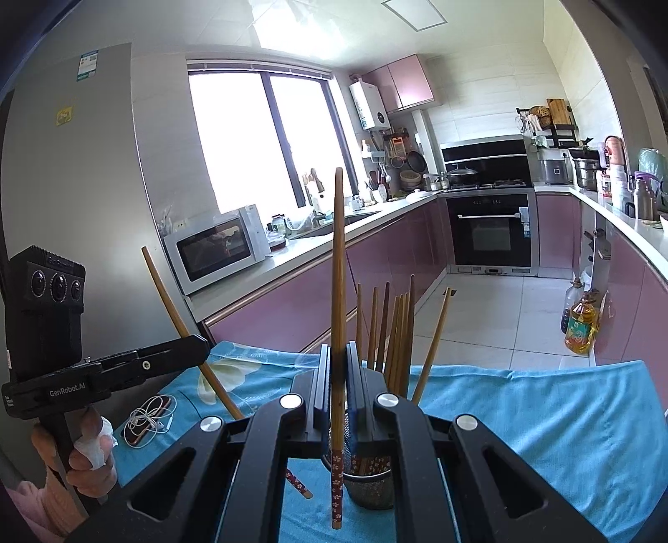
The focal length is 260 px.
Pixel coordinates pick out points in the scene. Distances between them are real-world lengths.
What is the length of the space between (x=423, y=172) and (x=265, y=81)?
1860mm

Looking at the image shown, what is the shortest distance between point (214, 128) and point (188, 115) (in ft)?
0.829

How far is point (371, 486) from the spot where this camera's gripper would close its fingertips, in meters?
0.144

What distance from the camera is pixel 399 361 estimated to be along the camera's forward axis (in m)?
0.223

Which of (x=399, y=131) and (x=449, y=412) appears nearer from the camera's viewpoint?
(x=449, y=412)

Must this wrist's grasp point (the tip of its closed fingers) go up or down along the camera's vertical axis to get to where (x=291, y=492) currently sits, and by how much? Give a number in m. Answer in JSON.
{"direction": "down", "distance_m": 0.211}

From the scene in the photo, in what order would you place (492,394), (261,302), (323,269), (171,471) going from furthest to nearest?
(323,269), (261,302), (492,394), (171,471)

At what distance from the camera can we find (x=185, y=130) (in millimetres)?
1059

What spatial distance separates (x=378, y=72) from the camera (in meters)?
2.012

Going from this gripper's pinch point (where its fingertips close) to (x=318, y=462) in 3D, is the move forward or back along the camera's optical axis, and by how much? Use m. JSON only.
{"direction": "forward", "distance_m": 0.145}

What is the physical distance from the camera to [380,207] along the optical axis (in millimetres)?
1934

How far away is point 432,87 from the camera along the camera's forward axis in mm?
1848

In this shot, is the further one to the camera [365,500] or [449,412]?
[449,412]

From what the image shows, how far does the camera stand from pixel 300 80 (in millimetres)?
1780

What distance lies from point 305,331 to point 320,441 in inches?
40.01

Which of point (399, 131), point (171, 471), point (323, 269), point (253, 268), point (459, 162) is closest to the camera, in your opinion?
point (171, 471)

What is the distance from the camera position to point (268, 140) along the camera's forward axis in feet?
5.333

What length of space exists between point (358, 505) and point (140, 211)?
74.3 centimetres

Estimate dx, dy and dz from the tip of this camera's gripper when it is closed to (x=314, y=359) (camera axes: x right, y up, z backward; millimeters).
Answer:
(-40, -97, -344)

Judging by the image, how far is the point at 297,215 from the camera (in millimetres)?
1647

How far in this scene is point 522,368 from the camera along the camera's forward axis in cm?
106.5

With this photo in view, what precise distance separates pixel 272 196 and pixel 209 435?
183.7 cm

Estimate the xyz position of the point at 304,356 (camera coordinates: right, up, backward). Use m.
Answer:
(-0.060, -0.133, -0.490)

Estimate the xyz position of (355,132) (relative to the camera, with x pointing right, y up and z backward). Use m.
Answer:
(0.189, 1.494, -2.119)

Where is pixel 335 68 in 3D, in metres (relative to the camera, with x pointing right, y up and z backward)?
(-0.003, 2.200, -1.849)

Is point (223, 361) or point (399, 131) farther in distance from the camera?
point (399, 131)

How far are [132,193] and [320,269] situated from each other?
2.651 feet
